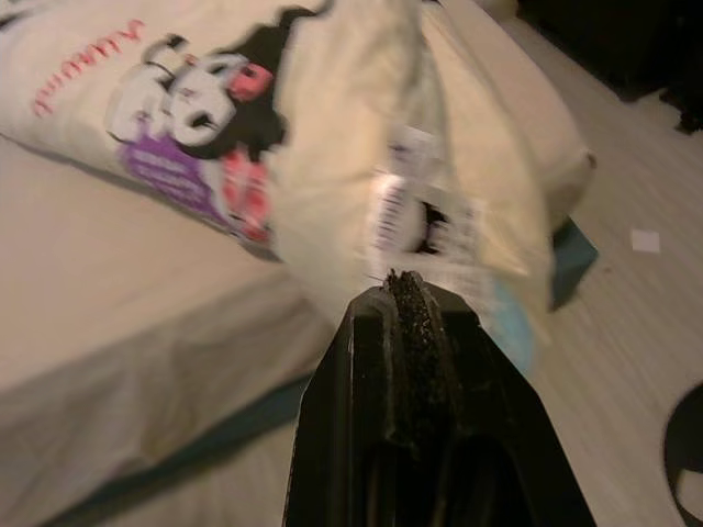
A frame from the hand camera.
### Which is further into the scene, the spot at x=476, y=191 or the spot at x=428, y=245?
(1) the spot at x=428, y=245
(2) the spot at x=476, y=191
2

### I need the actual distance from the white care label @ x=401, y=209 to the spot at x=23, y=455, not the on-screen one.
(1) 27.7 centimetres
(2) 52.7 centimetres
2

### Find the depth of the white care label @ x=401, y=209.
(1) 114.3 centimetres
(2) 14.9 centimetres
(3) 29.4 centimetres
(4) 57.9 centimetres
3

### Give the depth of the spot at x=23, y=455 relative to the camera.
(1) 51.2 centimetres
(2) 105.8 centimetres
1

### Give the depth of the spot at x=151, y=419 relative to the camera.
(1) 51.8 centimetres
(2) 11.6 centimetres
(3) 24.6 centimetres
1

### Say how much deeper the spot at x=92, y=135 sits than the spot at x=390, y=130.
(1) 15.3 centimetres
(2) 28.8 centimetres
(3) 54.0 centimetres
1

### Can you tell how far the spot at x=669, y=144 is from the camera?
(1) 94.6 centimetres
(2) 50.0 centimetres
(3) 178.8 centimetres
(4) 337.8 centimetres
1

